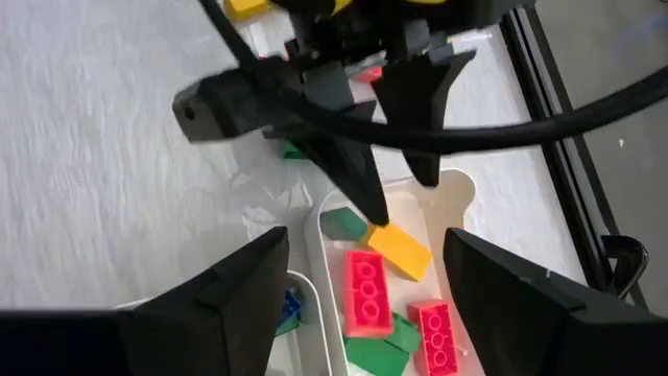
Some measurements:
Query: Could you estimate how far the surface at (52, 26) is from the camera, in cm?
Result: roughly 27.8 cm
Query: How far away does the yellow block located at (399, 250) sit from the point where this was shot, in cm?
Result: roughly 30.2 cm
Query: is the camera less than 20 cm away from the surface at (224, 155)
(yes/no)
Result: no
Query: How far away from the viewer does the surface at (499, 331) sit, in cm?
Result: roughly 7.7 cm
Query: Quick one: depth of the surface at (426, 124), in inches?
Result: roughly 7.7 in
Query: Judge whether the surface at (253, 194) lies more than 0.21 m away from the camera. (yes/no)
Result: yes
